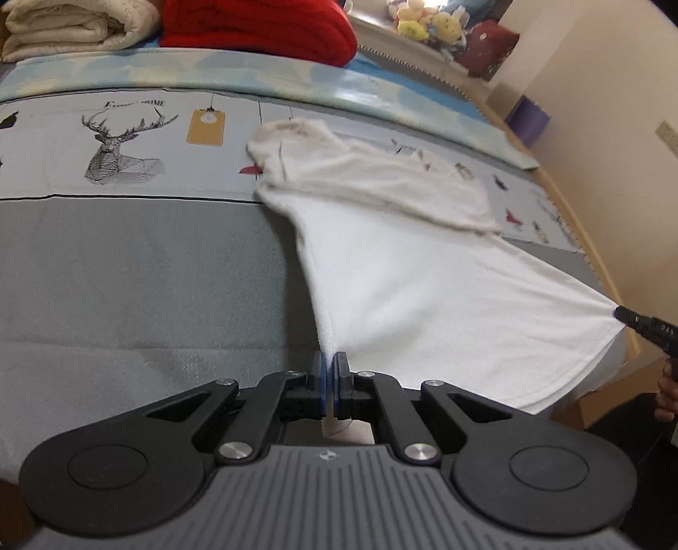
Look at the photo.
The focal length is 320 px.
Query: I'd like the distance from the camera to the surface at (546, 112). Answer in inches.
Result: ~49.2 inches
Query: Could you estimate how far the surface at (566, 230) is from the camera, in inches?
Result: ~35.1 inches
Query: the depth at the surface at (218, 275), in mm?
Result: ~335 millimetres
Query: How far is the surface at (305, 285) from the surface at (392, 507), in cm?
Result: ~33.3 centimetres
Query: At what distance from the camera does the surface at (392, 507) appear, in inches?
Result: ~1.8 inches
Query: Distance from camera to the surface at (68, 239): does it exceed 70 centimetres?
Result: no
